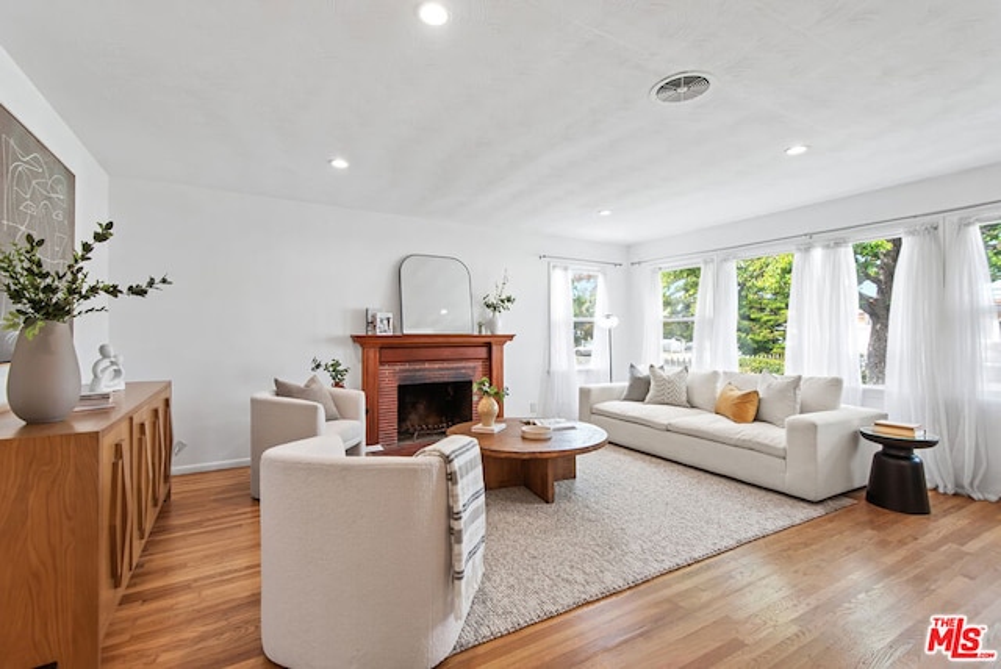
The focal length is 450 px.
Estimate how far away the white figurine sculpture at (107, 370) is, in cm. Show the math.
Opposite edges: (107, 343), (107, 392)
True size ≈ 26.7 cm
Size in the image = 392 - 343 = 49 px
Distance from the camera = focal length × true size / size in the image = 450 × 26.7 / 49 = 245.2 cm
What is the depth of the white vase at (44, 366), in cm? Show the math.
Opposite edges: (43, 322), (43, 424)
True size ≈ 37.2 cm
Size in the image = 424 - 322 = 102 px
Distance from the camera = focal length × true size / size in the image = 450 × 37.2 / 102 = 164.1 cm
